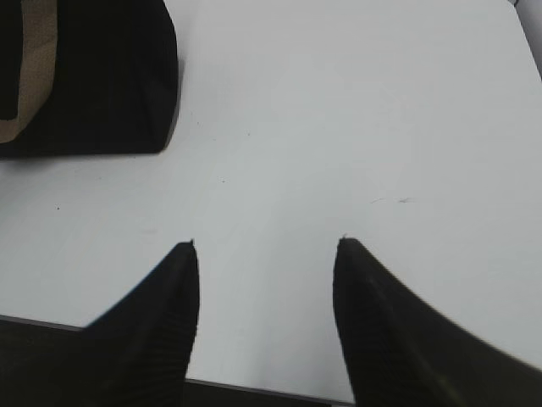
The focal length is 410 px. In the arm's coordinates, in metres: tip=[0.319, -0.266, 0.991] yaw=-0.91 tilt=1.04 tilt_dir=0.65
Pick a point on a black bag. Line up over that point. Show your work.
Black bag: at (107, 51)
Going straight down, the gripper lands at: (260, 397)
Error right in the image ≈ -0.123 m
Error up in the image ≈ 0.240 m
Image right, in the arm's axes = (cos(yaw), sin(yaw)) = (cos(-0.91), sin(-0.91)) = (0.614, -0.790)
Image up, in the arm's axes = (-sin(yaw), cos(yaw)) = (0.790, 0.614)
Move = error right × image right + error up × image up = -0.123 × (0.614, -0.790) + 0.240 × (0.790, 0.614) = (0.114, 0.245) m
New position = tip + move = (0.319, -0.266) + (0.114, 0.245) = (0.433, -0.021) m
Distance to move = √(0.114² + 0.245²) = 0.270 m
Already lined up (within 0.02 m)? 0.270 ≥ 0.02, so no
